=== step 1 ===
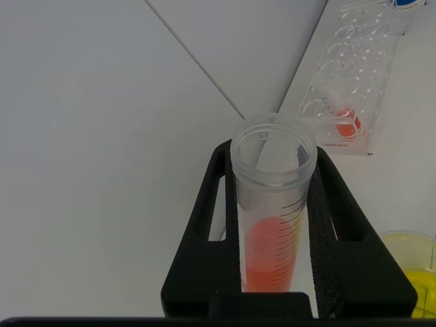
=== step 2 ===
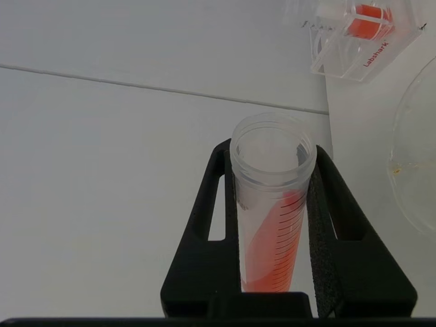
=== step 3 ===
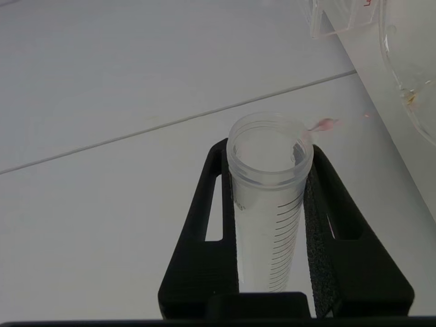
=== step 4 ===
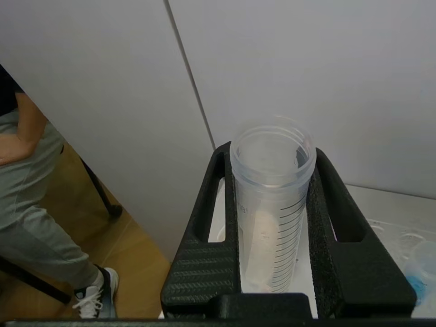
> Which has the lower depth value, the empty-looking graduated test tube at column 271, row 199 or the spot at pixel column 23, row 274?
The empty-looking graduated test tube at column 271, row 199 is closer.
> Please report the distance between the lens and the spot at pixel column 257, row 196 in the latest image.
11.0 centimetres.
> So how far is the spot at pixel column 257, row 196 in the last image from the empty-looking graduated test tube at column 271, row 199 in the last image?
Roughly 0.6 centimetres in a straight line.
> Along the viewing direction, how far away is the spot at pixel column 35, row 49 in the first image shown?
Around 27.8 centimetres.
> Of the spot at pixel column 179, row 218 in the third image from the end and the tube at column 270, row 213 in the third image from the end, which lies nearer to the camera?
The tube at column 270, row 213 in the third image from the end is nearer the lens.
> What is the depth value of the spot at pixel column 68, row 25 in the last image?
Looks like 42.4 centimetres.
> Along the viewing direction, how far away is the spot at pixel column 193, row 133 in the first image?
That's 41.0 centimetres.
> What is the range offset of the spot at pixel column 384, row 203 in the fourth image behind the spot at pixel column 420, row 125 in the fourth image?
by 8.6 centimetres
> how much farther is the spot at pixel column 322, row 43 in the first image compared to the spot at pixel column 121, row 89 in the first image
21.8 centimetres.
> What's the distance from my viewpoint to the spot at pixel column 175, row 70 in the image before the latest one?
I'd say 46.4 centimetres.
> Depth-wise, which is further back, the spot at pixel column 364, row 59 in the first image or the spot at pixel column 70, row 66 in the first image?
The spot at pixel column 364, row 59 in the first image is more distant.
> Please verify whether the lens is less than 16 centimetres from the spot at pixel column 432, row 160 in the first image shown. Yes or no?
No
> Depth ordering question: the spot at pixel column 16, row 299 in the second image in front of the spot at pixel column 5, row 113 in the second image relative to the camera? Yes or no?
Yes
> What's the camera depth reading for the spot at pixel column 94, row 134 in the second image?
Looks like 37.5 centimetres.
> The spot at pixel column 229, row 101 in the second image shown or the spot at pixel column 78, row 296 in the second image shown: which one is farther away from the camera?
I'd go with the spot at pixel column 229, row 101 in the second image shown.
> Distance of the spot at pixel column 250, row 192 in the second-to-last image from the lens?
Maybe 11.1 centimetres.
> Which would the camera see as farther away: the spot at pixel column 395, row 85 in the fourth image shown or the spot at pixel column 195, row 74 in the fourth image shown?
I'd go with the spot at pixel column 195, row 74 in the fourth image shown.
